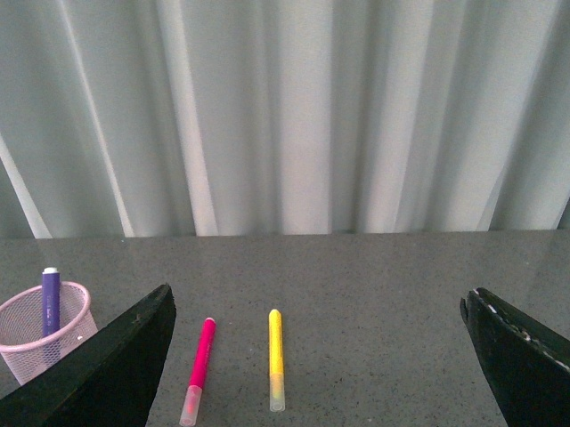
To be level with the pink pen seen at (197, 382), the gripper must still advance 16 centimeters.
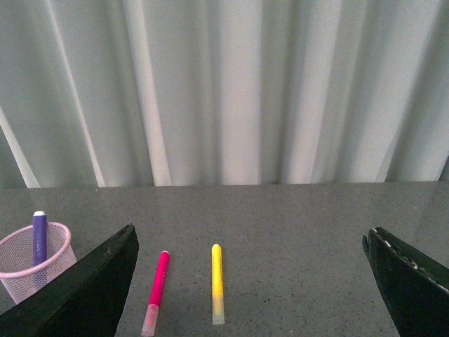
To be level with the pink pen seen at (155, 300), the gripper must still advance 16 centimeters.
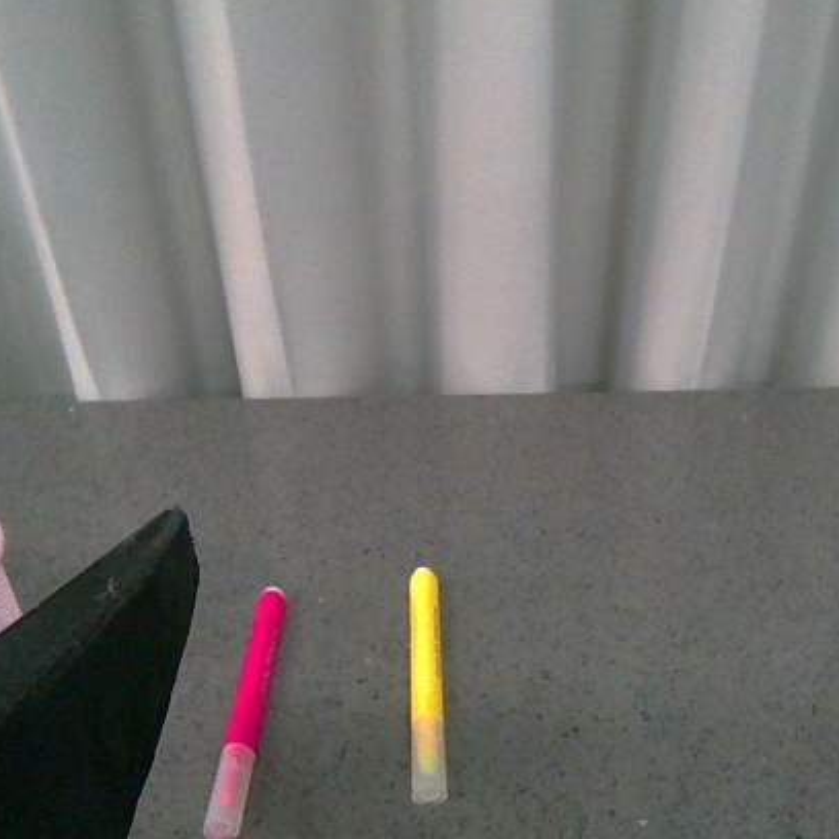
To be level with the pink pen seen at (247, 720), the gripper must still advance 17 centimeters.
